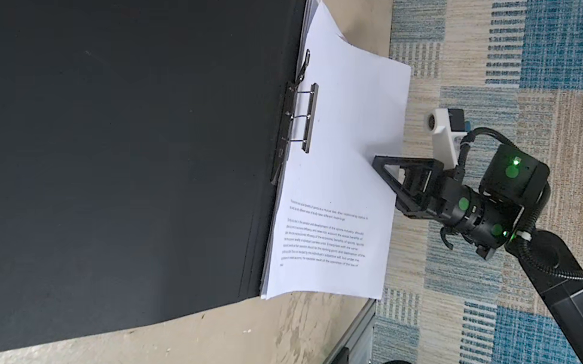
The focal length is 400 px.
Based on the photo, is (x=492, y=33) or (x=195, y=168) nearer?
(x=195, y=168)

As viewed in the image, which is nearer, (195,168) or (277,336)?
(195,168)

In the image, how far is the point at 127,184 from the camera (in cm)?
24.4

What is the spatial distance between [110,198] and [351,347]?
1.962 ft

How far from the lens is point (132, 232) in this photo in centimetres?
25.1

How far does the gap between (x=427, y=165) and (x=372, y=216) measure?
104mm

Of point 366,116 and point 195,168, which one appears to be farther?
point 366,116

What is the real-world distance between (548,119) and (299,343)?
59.3 centimetres

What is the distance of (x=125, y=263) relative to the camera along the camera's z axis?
9.84 inches

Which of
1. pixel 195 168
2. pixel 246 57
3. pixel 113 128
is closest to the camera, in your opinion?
pixel 113 128

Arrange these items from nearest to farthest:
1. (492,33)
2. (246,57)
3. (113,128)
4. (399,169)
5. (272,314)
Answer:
(113,128) → (246,57) → (272,314) → (399,169) → (492,33)

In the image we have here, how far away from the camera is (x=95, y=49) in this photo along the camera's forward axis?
0.708 ft

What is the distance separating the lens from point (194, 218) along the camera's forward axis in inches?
11.75

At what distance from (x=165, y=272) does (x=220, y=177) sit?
0.257ft

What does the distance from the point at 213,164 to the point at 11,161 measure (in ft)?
0.452

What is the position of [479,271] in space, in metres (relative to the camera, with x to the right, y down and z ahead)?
(0.381, 0.167, 0.788)

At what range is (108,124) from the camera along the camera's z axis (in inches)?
8.96

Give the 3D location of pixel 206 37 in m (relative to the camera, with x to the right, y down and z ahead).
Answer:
(-0.060, -0.097, 0.288)

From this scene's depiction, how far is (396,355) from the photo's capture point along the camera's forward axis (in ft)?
2.891

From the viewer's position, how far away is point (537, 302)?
745 millimetres

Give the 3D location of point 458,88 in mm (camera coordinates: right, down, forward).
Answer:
(338, -177, 779)

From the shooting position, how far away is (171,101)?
26.6 cm

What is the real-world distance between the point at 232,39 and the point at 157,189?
0.125 m
